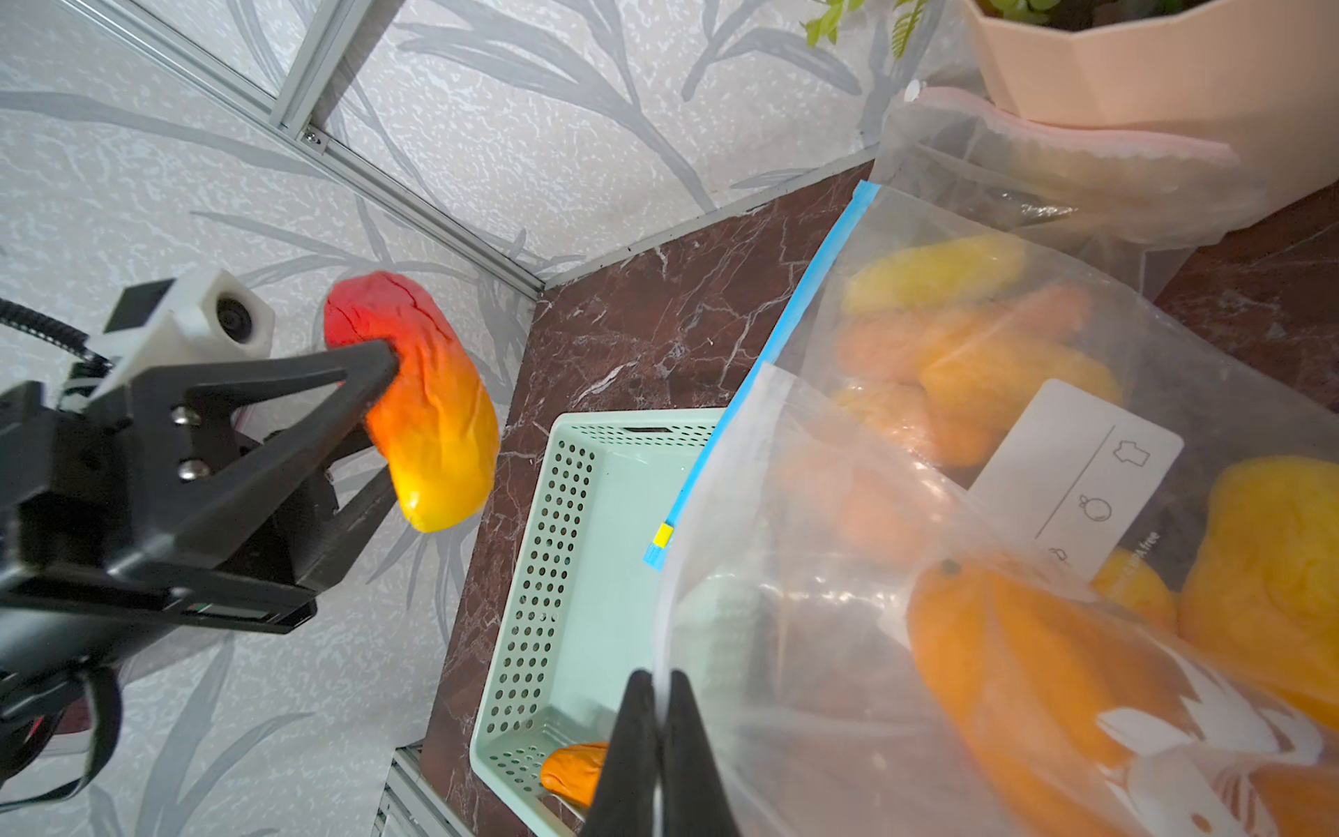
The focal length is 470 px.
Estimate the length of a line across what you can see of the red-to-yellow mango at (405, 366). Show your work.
True size ≈ 9.7 cm
Edges: (364, 275), (473, 514)
Size in the image = √((473 - 364)² + (514 - 275)²) = 263 px
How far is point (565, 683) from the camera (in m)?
0.51
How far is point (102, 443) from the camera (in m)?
0.14
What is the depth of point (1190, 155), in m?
0.20
